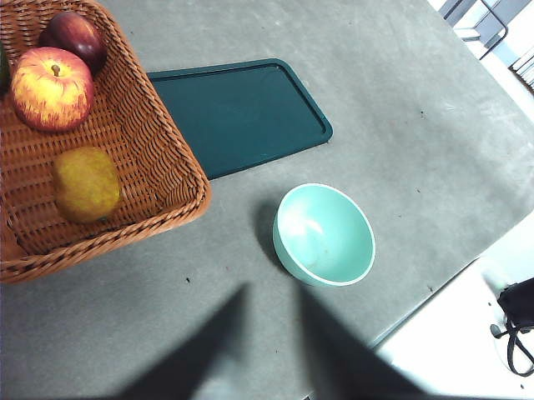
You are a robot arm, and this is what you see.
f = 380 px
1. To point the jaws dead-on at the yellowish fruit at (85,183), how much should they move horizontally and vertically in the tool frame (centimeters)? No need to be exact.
16 to the left, 3 down
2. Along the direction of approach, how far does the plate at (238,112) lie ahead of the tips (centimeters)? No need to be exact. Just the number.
42
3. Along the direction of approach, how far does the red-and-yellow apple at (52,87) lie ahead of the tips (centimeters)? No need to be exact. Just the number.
24
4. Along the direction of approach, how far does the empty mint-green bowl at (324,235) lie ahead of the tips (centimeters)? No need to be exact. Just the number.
32
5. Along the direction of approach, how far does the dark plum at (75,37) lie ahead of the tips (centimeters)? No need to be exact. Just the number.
31
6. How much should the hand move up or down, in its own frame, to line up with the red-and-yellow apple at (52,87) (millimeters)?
47 up
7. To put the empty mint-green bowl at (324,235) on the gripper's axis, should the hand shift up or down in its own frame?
down
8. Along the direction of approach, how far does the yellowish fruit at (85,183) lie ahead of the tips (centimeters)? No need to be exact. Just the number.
20
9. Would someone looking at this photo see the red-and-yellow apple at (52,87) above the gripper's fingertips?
yes
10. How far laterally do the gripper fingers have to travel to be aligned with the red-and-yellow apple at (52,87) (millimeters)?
195 to the left
